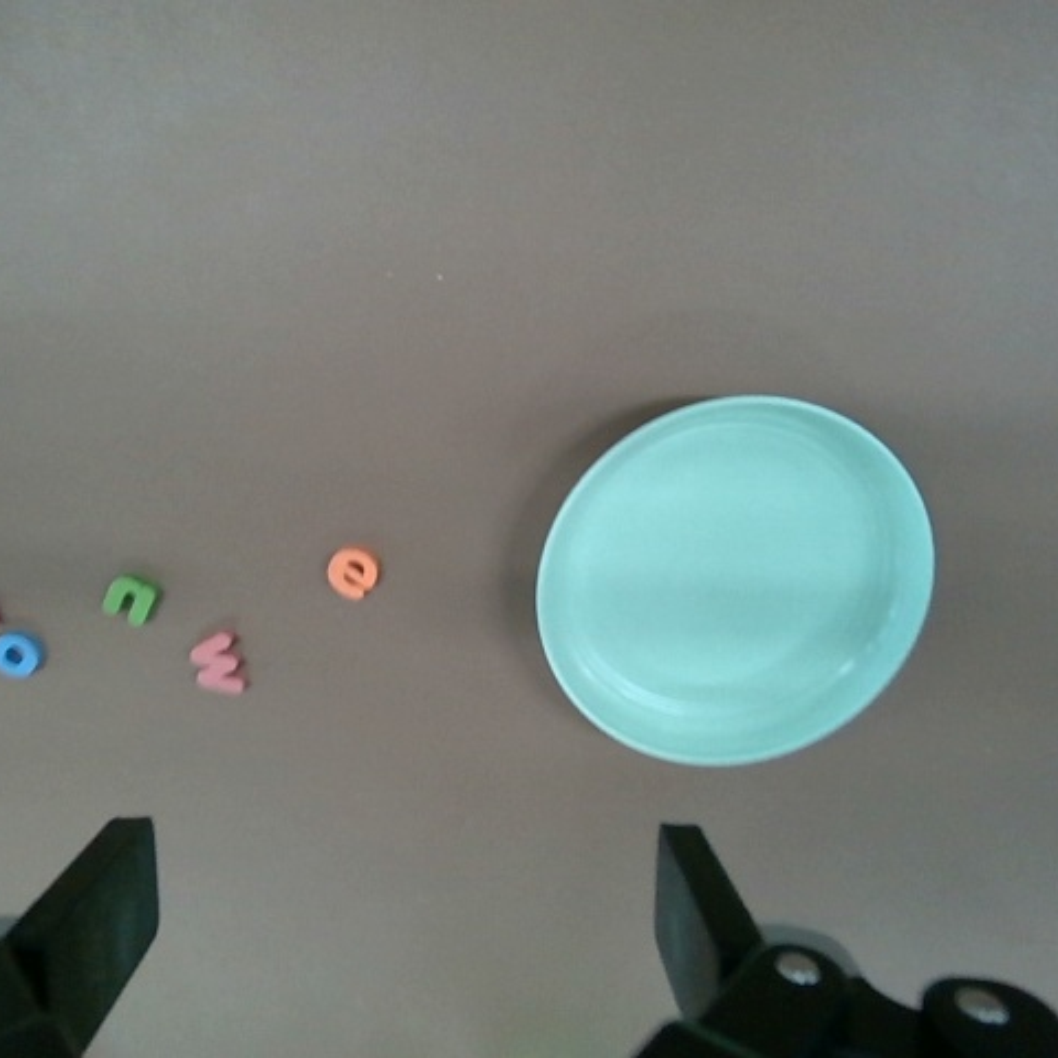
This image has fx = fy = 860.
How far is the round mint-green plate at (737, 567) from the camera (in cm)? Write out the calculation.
Physical size ≈ 19.7 cm
Edges: (538, 580), (931, 580)
Apparent size = 931 − 538 = 393 px
Depth = focal length × physical size ÷ apparent size = 860 × 19.7 ÷ 393 = 43.1 cm
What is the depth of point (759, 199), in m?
0.390
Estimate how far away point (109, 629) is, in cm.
46.5
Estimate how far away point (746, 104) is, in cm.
37.7
